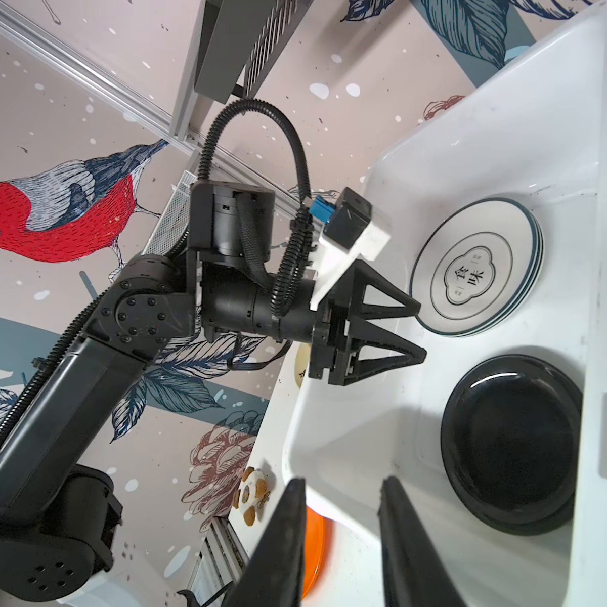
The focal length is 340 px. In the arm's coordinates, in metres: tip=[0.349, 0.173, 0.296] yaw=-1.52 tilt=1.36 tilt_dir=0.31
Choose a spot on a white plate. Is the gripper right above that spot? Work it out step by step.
White plate: pixel (476, 274)
Where the gripper would land: (567, 555)
Error right in the image ≈ -0.030 m
Error up in the image ≈ 0.290 m
Image right, in the arm's axes = (cos(yaw), sin(yaw)) = (cos(-1.52), sin(-1.52)) = (0.051, -0.999)
Image up, in the arm's axes = (-sin(yaw), cos(yaw)) = (0.999, 0.051)
Move = error right · image right + error up · image up = -0.030 · (0.051, -0.999) + 0.290 · (0.999, 0.051) = (0.288, 0.045) m
New position = tip + move = (0.349, 0.173) + (0.288, 0.045) = (0.637, 0.218) m
Distance to move = √(0.288² + 0.045²) = 0.291 m
Lined up (within 0.02 m)? 0.291 ≥ 0.02, so no
